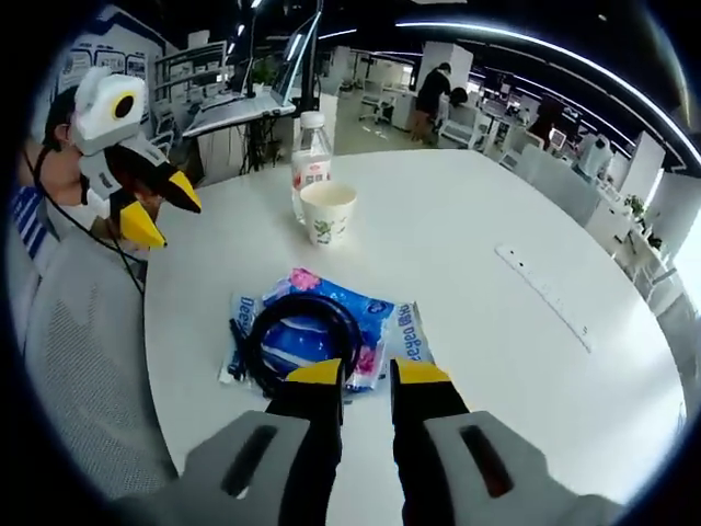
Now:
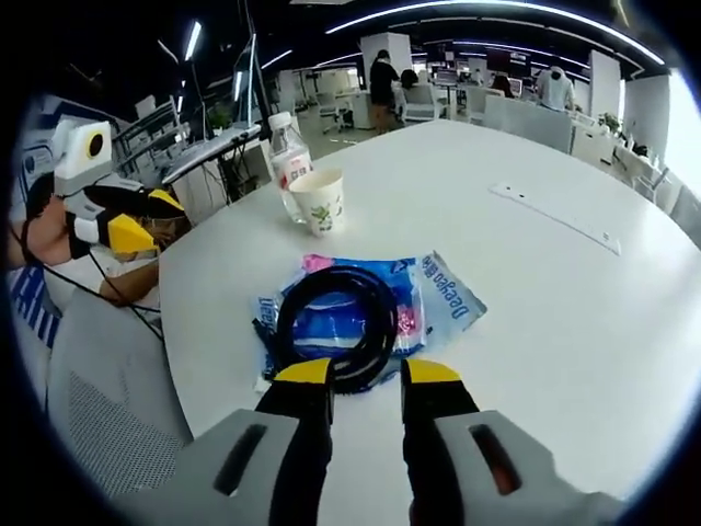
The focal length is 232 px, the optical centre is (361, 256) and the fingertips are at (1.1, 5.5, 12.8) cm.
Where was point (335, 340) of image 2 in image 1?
[300, 359]
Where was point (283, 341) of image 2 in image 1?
[253, 348]
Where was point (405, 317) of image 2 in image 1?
[365, 359]
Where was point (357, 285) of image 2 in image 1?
[331, 319]
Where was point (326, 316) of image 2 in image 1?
[298, 336]
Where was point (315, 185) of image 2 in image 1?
[325, 202]
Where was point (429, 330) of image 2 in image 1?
[382, 377]
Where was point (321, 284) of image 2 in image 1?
[300, 306]
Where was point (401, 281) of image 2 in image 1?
[372, 327]
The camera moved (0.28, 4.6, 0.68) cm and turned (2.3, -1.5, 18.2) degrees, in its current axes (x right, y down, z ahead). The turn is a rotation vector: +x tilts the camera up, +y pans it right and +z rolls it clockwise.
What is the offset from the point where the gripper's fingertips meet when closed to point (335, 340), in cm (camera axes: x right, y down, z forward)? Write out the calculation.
Same point in image 1: (300, 359)
Lens distortion: too large to triangulate
Depth by eye ≈ 18.7 cm
Right of the camera ≈ -2.2 cm
Down from the camera ≈ 7.1 cm
Offset = (right, down, depth) − fingertips = (-2.2, 7.1, 18.7) − (1.1, 5.5, 12.8) = (-3.3, 1.6, 5.9) cm
Would closing now pinch that exact spot? no
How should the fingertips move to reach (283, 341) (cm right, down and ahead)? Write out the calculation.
Same point in image 1: (253, 348)
Lens distortion: too large to triangulate
Depth by eye ≈ 17.7 cm
Right of the camera ≈ -6.6 cm
Down from the camera ≈ 7.1 cm
Offset = (right, down, depth) − fingertips = (-6.6, 7.1, 17.7) − (1.1, 5.5, 12.8) = (-7.7, 1.6, 4.9) cm
Would closing now pinch that exact spot? no
